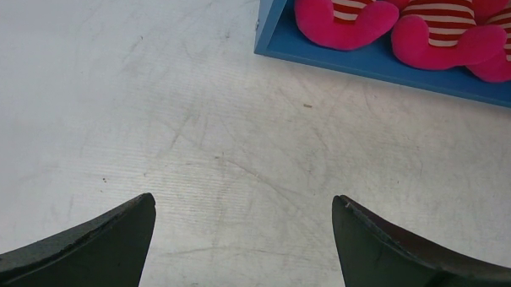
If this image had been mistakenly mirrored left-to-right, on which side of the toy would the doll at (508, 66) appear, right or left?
Left
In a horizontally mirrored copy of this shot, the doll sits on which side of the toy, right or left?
Left
